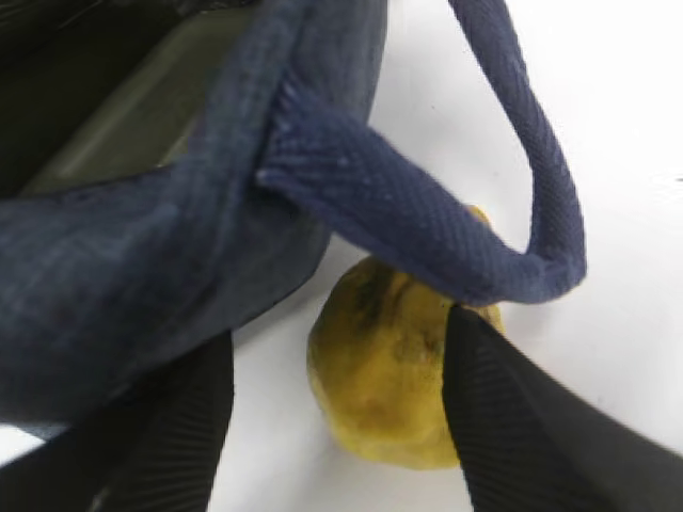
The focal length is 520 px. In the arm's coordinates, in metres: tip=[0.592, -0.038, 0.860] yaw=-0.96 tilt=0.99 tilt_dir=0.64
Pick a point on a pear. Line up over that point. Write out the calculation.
Pear: at (390, 368)
Where the gripper would land: (344, 396)
Gap right in the image ≈ 0.013 m
Gap up in the image ≈ 0.005 m
Image right, in the arm's axes = (cos(yaw), sin(yaw)) = (cos(-0.96), sin(-0.96)) = (0.574, -0.819)
Image up, in the arm's axes = (-sin(yaw), cos(yaw)) = (0.819, 0.574)
Move = gap right × image right + gap up × image up = 0.013 × (0.574, -0.819) + 0.005 × (0.819, 0.574) = (0.012, -0.008) m
New position = tip + move = (0.592, -0.038) + (0.012, -0.008) = (0.604, -0.046) m
Distance to move = √(0.012² + (-0.008)²) = 0.014 m
Lined up already (within 0.02 m)? 0.014 < 0.02, so yes
